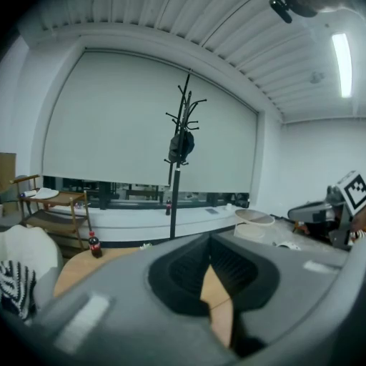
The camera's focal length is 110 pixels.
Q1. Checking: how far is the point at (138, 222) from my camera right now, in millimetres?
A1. About 1184 mm

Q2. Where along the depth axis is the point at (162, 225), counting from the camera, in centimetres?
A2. About 124.7 cm

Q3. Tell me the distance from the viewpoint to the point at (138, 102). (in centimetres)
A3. About 109.7 cm

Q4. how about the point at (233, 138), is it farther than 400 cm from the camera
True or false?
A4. False

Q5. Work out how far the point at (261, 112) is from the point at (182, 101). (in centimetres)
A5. About 181.1 cm

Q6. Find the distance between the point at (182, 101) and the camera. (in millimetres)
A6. About 1246 mm

